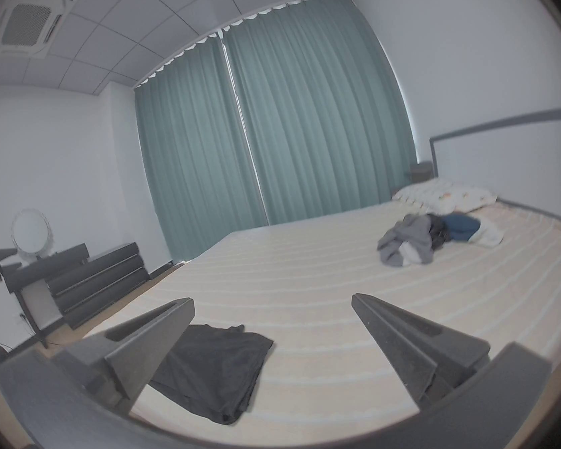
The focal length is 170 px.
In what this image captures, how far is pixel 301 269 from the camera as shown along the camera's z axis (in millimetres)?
690

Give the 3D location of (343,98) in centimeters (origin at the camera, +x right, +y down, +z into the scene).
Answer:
(63.6, -121.2, 139.8)

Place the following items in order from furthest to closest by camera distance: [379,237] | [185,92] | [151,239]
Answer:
[151,239] → [185,92] → [379,237]

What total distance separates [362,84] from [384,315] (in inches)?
80.19

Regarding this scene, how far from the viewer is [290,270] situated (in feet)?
2.291

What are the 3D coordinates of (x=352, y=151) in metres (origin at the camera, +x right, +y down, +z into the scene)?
(0.710, -0.693, 1.542)

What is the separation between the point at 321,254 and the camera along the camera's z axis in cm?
77.2

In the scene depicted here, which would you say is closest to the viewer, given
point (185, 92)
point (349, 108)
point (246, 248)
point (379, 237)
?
point (379, 237)

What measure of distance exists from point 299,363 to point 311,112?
183.0 cm

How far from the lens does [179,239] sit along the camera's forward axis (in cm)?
219.0

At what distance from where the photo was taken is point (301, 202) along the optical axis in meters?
1.769

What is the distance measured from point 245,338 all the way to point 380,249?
578mm

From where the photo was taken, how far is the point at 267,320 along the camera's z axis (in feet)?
1.489

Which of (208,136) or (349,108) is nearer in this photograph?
(349,108)

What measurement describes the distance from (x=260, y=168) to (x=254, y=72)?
42.32 inches

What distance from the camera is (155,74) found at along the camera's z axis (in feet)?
5.193

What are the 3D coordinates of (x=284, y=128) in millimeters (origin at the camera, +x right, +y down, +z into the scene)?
(50, -944, 1582)

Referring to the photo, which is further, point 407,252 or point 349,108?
point 349,108

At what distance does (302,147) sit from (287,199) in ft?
1.792

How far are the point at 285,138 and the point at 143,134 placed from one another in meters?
2.093

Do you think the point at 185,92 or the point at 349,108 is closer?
the point at 349,108

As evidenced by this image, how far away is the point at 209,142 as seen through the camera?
1.745m

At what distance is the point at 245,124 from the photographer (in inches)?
63.92
